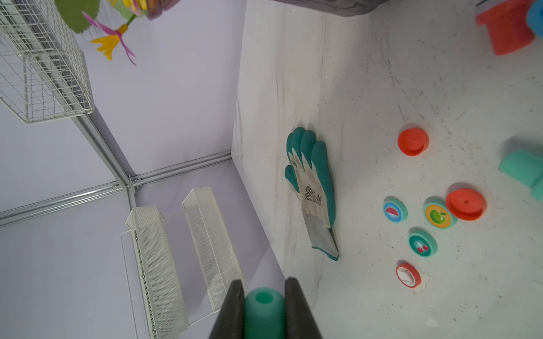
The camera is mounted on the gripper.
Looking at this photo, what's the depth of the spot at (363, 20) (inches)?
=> 9.3 inches.
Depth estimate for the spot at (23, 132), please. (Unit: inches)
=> 17.9 inches.
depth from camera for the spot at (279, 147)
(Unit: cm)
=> 48.3 centimetres.
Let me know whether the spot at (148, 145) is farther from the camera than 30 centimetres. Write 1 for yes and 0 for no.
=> 1
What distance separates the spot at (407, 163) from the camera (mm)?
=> 238 millimetres.
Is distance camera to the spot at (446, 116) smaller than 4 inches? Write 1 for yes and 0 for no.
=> 0
